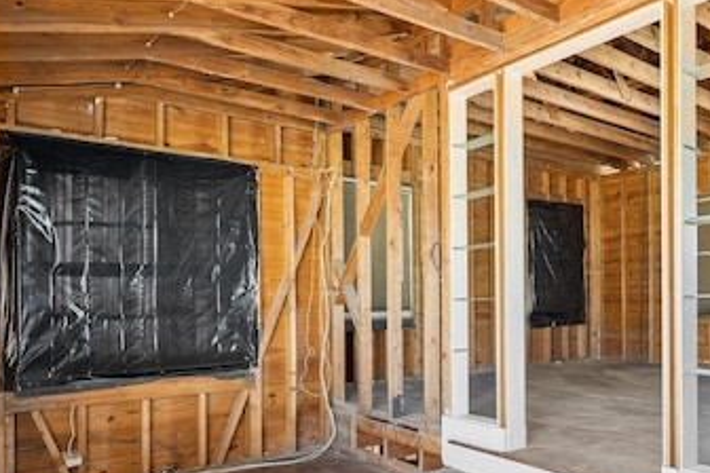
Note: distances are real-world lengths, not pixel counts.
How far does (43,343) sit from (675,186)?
4.51 metres

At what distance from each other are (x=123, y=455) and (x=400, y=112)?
12.0ft

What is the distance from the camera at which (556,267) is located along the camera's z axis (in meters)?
8.24

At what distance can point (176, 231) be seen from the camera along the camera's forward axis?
5.53 m

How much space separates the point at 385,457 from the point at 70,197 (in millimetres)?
3231

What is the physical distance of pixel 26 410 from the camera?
496 centimetres

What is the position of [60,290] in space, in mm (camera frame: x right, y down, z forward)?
(-2160, 435, 5017)

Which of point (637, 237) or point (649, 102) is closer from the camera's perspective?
point (649, 102)

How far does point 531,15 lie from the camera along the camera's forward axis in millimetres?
3700

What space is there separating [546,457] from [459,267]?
1582 millimetres

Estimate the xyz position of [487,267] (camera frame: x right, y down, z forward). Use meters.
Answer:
(1.71, 0.40, 7.74)

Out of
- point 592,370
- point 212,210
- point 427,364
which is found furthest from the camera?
point 592,370

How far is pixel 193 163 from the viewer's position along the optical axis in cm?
570

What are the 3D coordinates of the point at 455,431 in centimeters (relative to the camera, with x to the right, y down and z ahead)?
(74, 143, 434)

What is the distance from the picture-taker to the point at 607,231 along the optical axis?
8689 mm

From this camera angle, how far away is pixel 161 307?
5.39 m

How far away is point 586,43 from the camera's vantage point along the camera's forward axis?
3733mm

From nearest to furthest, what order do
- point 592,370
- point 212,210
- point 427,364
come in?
1. point 427,364
2. point 212,210
3. point 592,370

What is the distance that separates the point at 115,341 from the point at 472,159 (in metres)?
4.83

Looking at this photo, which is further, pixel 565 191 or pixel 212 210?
pixel 565 191

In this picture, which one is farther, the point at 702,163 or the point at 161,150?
the point at 702,163

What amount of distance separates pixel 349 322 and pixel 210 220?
181 centimetres

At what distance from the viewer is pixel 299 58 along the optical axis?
457cm
